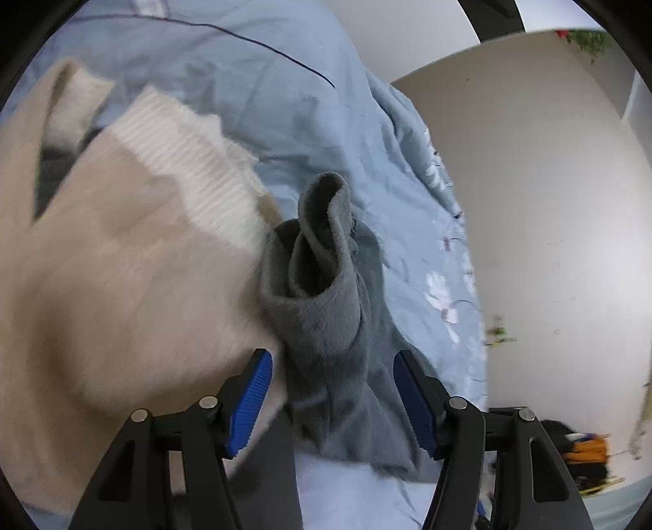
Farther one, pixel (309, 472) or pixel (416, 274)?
Pixel (416, 274)
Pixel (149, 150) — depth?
5.0in
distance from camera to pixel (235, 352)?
4.5in
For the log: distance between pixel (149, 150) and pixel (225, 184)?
2.7in
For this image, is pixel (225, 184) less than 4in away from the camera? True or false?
False
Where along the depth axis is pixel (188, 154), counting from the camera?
5.8in
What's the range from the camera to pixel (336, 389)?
5.7in
